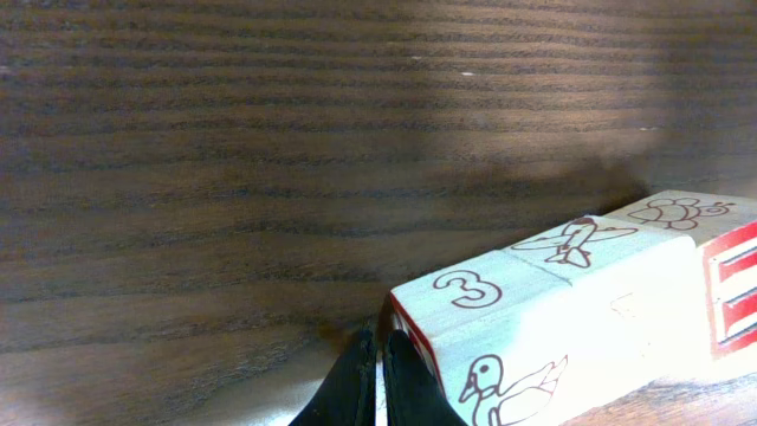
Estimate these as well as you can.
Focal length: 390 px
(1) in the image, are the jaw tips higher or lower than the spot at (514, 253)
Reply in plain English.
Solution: In the image, the jaw tips appear lower than the spot at (514, 253).
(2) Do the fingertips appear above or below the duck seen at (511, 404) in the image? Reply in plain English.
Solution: In the image, the fingertips are above the duck seen at (511, 404).
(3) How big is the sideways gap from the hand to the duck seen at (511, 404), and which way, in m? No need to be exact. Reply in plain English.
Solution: Lining my fingers up with the duck seen at (511, 404) takes a sideways move of 0.03 metres to the right.
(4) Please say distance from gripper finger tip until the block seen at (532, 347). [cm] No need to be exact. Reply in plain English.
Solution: Right now, the block seen at (532, 347) is 4 centimetres from the gripper tips.
